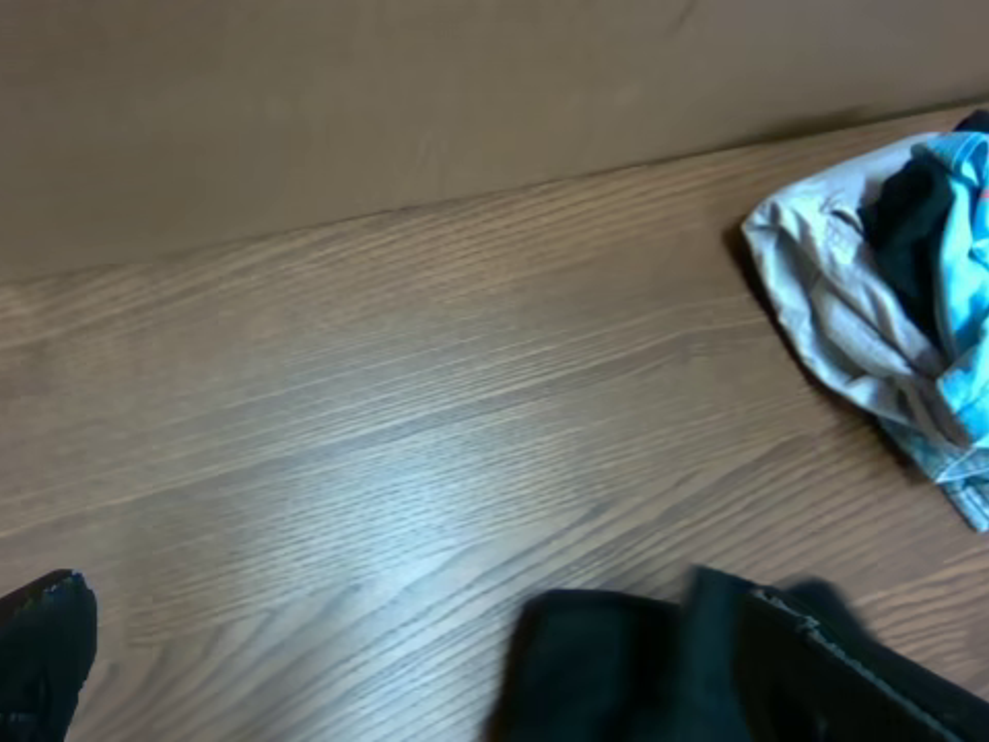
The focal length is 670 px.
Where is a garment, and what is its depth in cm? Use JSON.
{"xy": [862, 347], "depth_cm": 48.9}
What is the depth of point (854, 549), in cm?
49.0
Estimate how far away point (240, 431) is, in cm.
44.3
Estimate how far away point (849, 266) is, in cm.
48.0
